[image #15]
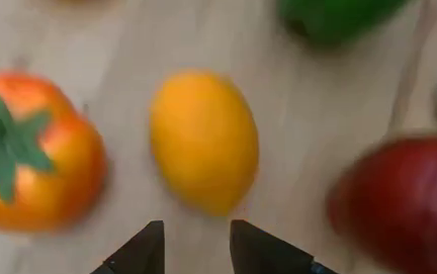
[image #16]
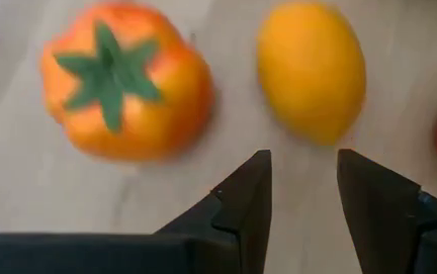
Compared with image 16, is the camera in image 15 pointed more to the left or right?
right
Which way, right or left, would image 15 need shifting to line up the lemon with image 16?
right
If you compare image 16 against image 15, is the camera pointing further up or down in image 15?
up
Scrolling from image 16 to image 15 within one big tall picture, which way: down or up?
up
